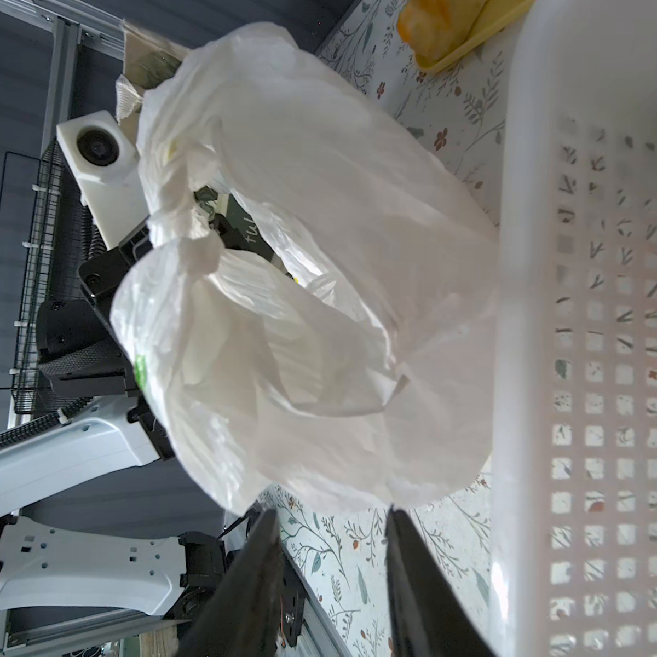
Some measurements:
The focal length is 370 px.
With 13 centimeters more along my pointing direction, would I still be short of the white perforated basket at (x=586, y=341)?
Answer: no
How should I move, left or right, to get my gripper in line with the white perforated basket at (x=586, y=341)? Tell me briefly.
Answer: With the gripper as reference, the white perforated basket at (x=586, y=341) sits to the right.
